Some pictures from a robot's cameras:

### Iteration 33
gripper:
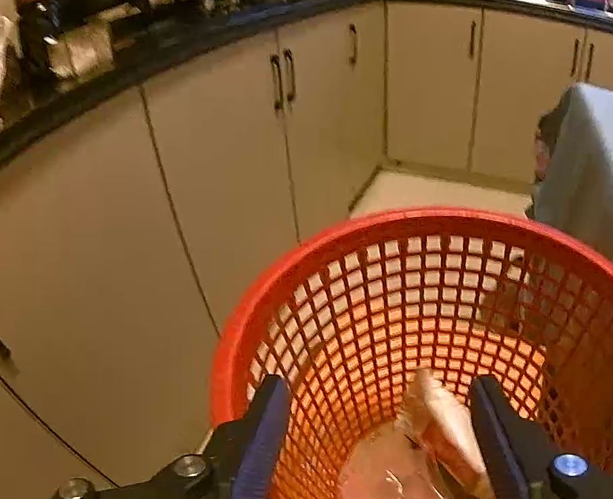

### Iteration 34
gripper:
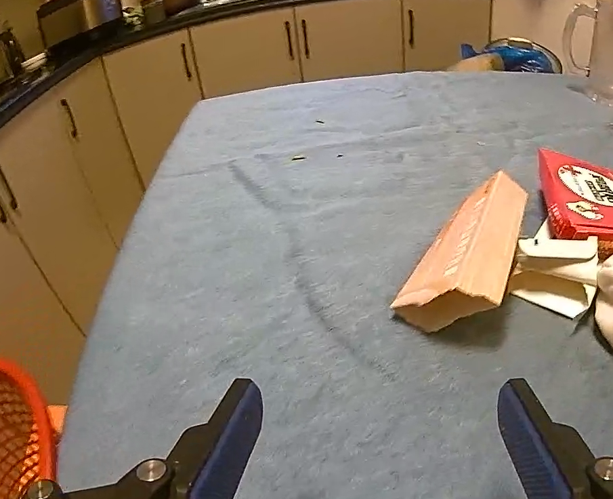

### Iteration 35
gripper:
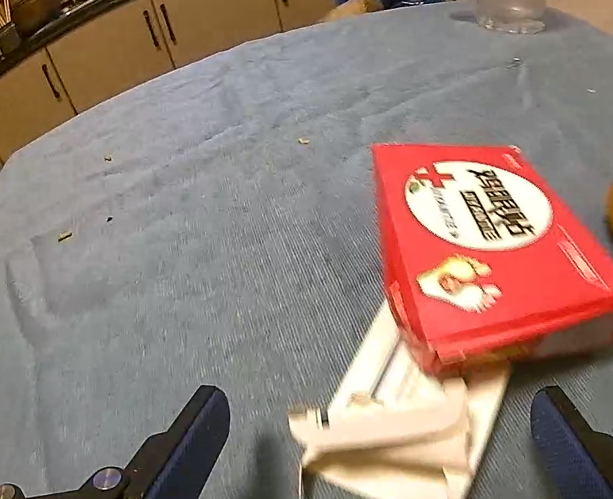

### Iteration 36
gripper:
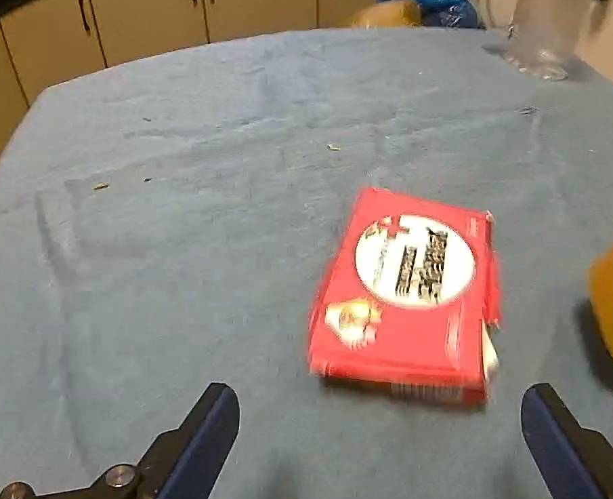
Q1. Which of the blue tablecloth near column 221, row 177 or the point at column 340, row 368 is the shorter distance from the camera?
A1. point at column 340, row 368

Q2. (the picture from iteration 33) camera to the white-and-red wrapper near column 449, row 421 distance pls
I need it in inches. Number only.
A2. 9.8

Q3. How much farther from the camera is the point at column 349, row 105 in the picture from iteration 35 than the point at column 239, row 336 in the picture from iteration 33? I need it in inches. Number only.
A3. 4.1

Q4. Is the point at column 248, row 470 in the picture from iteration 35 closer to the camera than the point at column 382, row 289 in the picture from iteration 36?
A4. Yes

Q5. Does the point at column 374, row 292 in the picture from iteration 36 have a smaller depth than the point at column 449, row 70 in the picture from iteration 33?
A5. Yes

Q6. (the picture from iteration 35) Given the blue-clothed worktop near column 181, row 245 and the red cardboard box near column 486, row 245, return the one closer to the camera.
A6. red cardboard box

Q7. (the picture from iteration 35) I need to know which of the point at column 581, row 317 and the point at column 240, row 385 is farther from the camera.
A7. point at column 240, row 385

